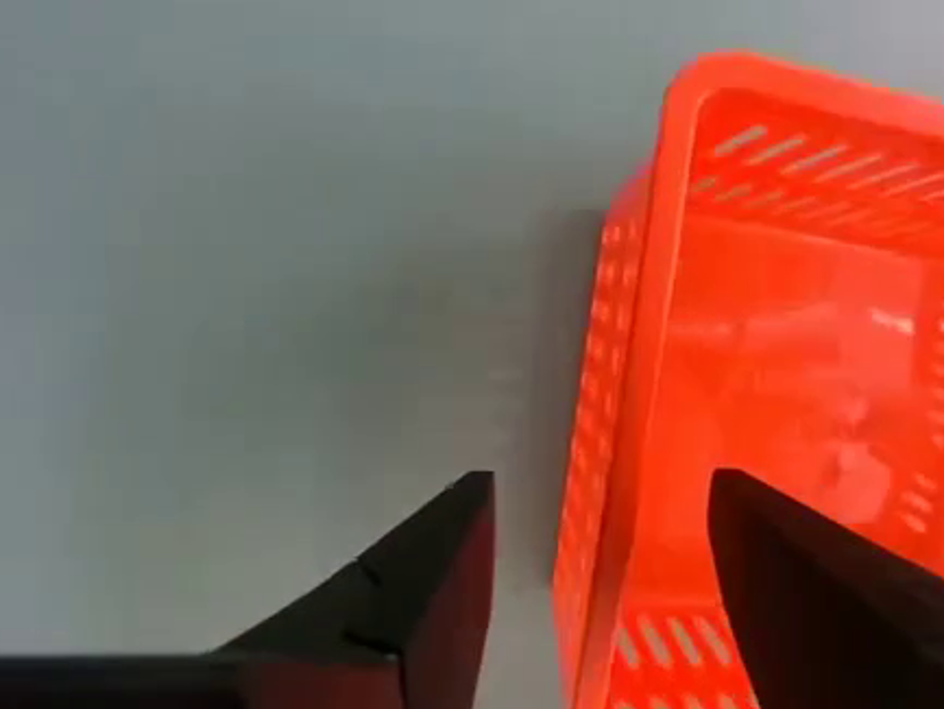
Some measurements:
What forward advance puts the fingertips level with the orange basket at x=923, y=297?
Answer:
roughly 2.7 inches
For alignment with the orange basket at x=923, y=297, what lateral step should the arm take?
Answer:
right: 3.0 inches
